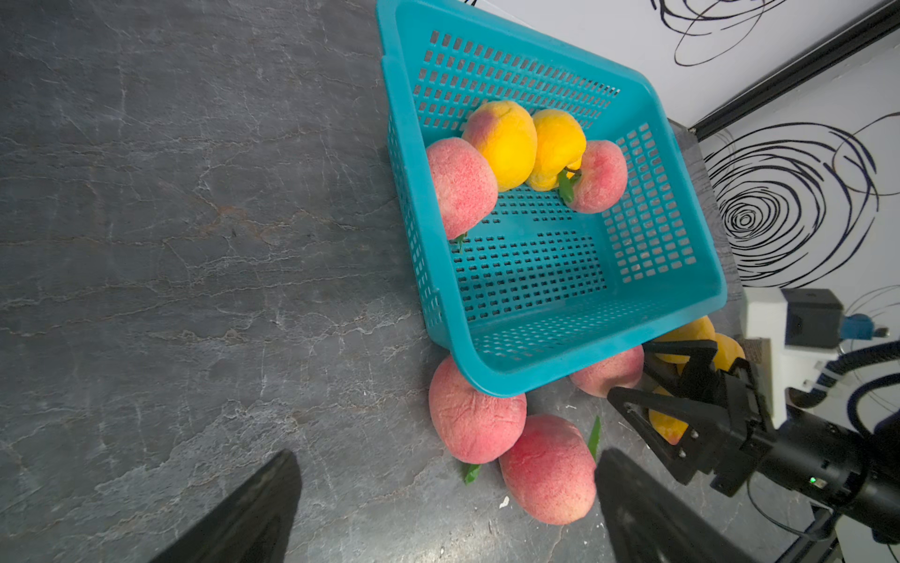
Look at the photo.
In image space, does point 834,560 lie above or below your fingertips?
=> Below
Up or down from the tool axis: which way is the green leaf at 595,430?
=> Down
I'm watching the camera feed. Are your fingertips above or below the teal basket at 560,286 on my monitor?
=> Below
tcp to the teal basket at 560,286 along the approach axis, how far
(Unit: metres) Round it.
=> Around 0.26 meters
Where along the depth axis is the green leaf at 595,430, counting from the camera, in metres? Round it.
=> Around 0.26 meters
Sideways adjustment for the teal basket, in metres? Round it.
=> Right: 0.13 meters
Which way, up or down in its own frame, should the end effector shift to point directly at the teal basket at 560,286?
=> Down
